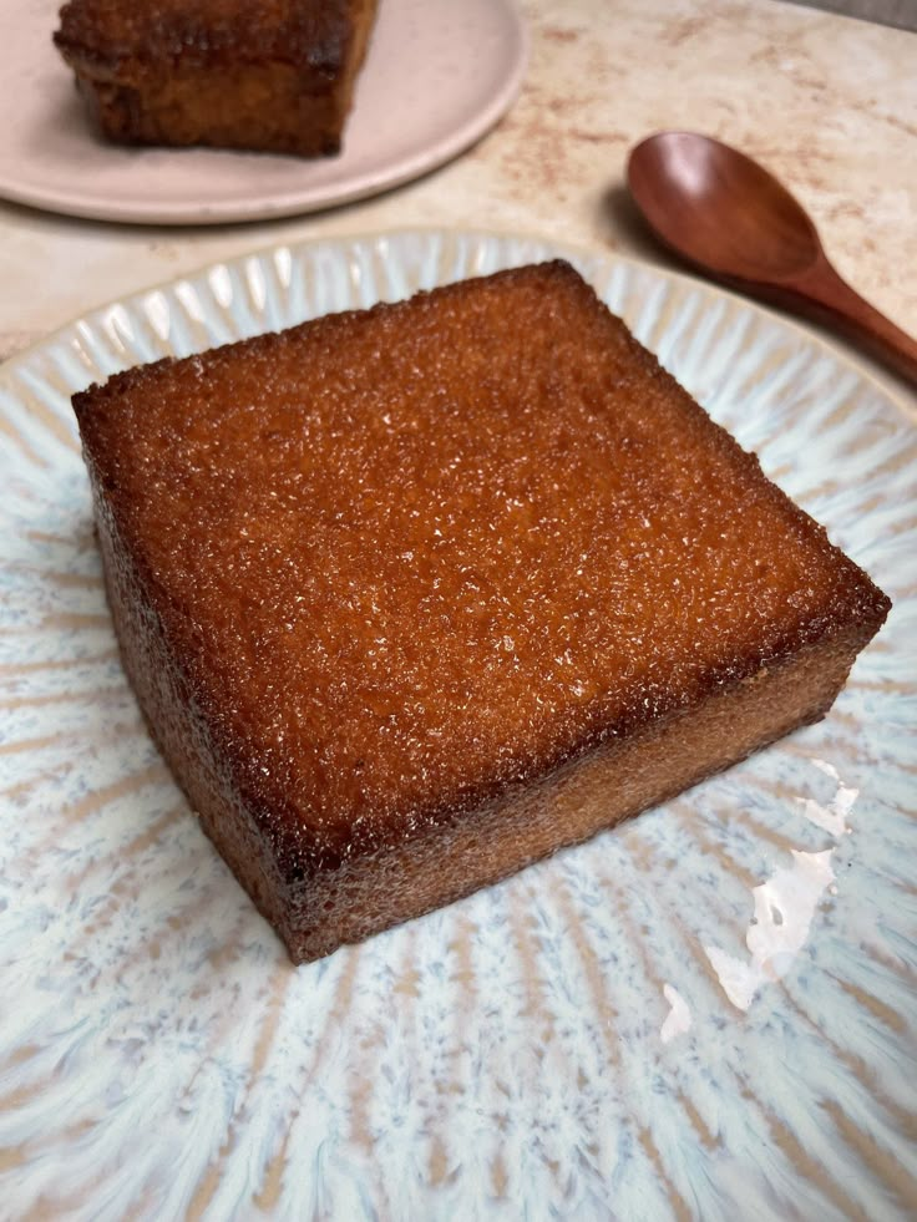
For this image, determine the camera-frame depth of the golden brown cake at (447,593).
26.1 centimeters
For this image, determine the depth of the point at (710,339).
33.0 centimeters
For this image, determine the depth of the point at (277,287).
33.2 centimeters
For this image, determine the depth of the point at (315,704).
25.0 centimeters
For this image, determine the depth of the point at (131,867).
26.0 centimeters
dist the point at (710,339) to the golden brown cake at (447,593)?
9.6 centimeters
